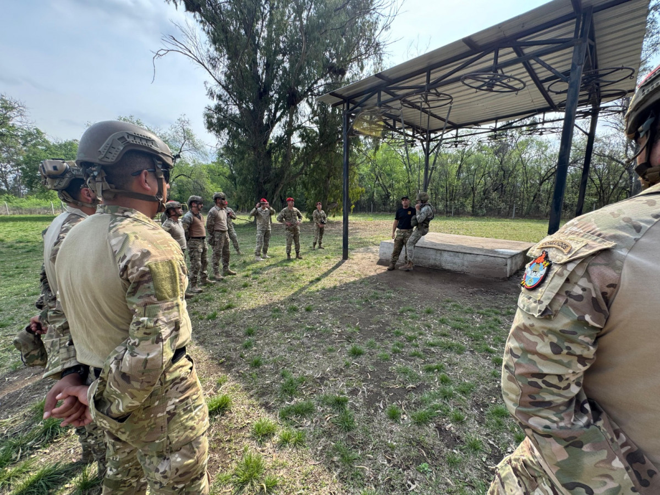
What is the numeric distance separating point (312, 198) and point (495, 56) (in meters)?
14.2

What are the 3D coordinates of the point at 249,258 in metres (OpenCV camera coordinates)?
(-2.66, 0.37, 8.90)

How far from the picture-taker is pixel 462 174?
103ft

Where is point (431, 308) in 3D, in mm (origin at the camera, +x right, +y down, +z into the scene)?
(1800, 1078, 4789)

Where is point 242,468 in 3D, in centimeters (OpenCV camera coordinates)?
(-65, 164, 200)

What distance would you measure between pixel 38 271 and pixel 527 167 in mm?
35440

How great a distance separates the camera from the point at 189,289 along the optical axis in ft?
19.4

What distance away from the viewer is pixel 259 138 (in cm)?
1586

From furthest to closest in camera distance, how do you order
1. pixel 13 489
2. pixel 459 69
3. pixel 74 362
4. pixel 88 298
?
pixel 459 69 > pixel 13 489 > pixel 74 362 > pixel 88 298

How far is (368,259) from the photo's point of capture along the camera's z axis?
855 centimetres

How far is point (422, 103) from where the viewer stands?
7.57m

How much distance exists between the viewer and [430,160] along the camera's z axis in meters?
34.9

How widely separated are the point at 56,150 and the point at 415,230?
176 feet

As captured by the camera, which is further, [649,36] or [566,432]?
[649,36]

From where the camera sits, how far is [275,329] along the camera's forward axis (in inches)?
166

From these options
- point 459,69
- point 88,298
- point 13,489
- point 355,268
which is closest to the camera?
point 88,298

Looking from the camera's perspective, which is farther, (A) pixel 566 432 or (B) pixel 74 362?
(B) pixel 74 362

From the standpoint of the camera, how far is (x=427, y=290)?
5742 mm

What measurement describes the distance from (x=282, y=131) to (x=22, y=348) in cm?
1631

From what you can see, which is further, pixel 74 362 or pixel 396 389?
pixel 396 389

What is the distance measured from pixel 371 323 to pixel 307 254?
17.7ft

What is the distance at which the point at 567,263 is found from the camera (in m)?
0.78

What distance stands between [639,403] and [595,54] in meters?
7.36
